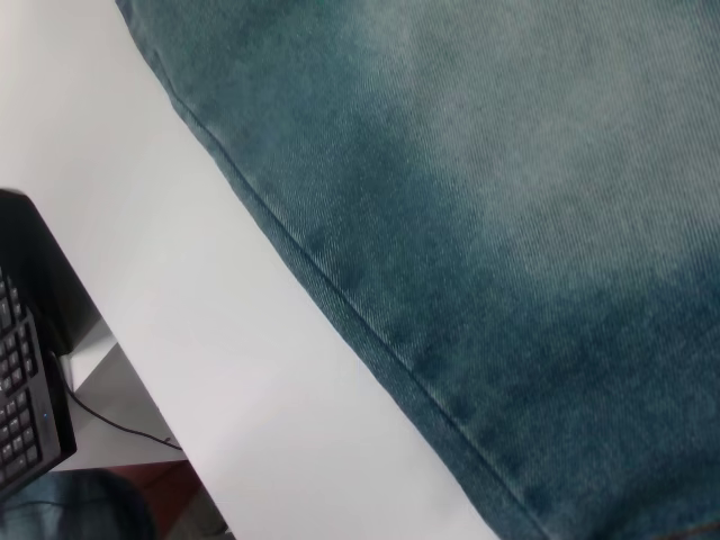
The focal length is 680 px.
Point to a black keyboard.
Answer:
(23,384)

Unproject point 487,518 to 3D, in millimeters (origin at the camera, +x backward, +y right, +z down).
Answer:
(-220, 38, 79)

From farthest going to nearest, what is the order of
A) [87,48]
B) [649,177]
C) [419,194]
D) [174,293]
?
[87,48]
[174,293]
[419,194]
[649,177]

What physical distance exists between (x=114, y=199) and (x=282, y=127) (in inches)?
4.62

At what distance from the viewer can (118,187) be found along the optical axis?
1.188 ft

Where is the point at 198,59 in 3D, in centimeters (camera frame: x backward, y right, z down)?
(-33.6, -8.3, -10.4)

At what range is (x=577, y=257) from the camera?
0.707 ft

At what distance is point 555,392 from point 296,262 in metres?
0.117

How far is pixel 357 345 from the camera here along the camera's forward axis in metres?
0.255

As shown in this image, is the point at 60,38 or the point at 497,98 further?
the point at 60,38

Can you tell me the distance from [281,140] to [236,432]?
127 millimetres

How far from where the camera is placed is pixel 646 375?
200 mm

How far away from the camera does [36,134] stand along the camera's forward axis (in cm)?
41.1

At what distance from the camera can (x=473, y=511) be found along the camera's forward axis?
8.86 inches

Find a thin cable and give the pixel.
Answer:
[118, 426]

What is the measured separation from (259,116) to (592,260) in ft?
0.549

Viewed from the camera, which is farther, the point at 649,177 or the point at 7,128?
the point at 7,128

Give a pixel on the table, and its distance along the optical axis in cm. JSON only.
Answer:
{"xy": [226, 339], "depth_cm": 29.8}

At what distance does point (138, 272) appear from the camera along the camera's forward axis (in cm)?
34.2

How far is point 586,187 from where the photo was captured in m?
0.218
